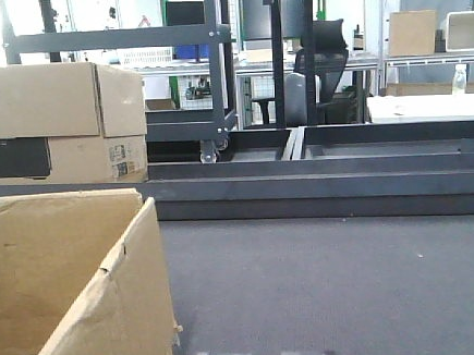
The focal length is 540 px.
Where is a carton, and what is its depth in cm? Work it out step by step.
Position in the image: (50, 122)
Edge pixels: (27, 65), (29, 184)
Span in the image = sqrt((29 - 27)^2 + (184 - 65)^2) = 119 px
Physical span ≈ 21.8 cm
Distance from the camera = focal length * physical span / span in the image = 540 * 21.8 / 119 = 98.9 cm
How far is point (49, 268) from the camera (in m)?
0.574
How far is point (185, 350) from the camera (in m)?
0.620
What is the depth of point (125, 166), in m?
1.096
